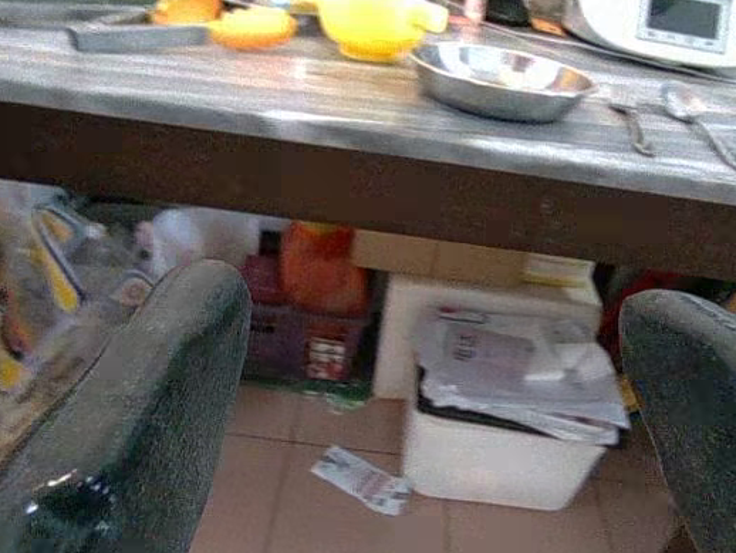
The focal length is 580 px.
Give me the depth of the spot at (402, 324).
41.6 in

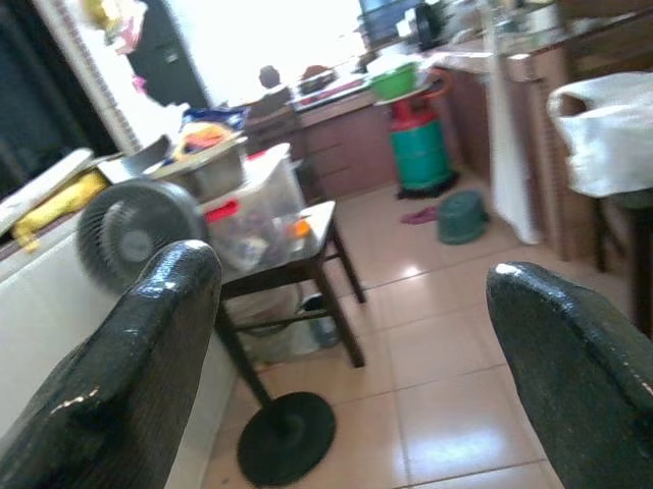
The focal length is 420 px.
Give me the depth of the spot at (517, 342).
3.5 in

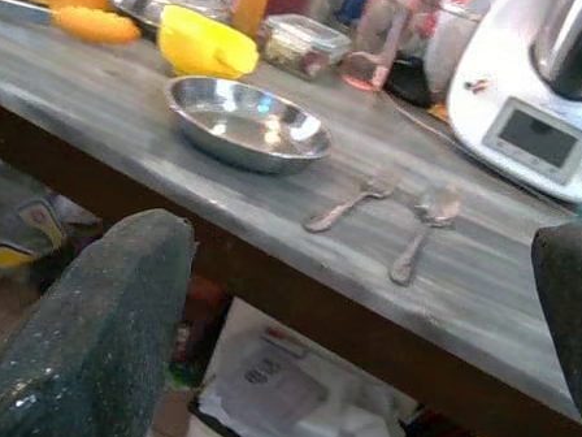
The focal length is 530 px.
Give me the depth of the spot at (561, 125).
27.4 in

